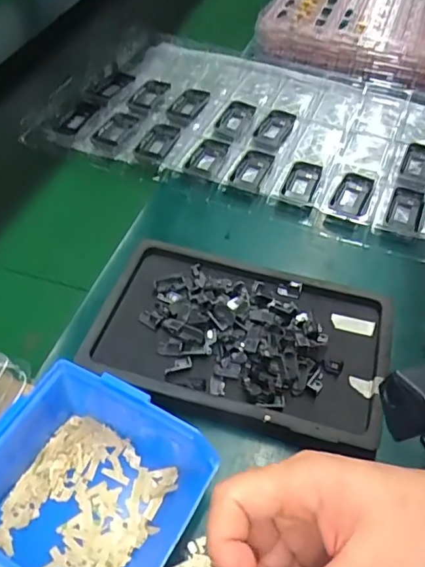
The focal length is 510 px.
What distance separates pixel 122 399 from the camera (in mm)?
356

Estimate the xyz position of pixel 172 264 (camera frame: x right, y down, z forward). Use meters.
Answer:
(-0.038, -0.018, 0.492)

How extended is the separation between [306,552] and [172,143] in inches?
20.35

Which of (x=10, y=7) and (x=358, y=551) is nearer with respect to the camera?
(x=358, y=551)

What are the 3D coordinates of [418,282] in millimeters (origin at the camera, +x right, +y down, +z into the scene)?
(207, -1, 510)

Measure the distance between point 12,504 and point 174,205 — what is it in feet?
1.132

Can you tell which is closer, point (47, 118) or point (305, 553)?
point (305, 553)

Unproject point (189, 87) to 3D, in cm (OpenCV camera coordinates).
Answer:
(-3.1, -26.7, 70.8)

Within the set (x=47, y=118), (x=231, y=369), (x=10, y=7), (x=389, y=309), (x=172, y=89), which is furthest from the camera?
(x=10, y=7)

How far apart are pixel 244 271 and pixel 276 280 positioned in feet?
0.104

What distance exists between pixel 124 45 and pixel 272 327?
21.24 inches

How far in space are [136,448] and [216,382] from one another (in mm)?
80

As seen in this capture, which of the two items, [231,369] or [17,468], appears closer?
[17,468]

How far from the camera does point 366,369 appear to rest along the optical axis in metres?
0.427

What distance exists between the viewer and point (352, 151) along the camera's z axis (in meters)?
0.646

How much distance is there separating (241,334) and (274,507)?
0.230 meters

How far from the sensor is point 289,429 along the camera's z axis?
15.13 inches

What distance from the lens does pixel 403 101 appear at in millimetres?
729

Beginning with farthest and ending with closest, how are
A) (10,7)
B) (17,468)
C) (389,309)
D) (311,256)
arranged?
(10,7), (311,256), (389,309), (17,468)

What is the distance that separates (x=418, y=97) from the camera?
2.395 ft

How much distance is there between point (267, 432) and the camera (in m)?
0.389

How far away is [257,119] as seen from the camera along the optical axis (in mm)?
678

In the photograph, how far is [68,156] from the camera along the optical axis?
622 mm
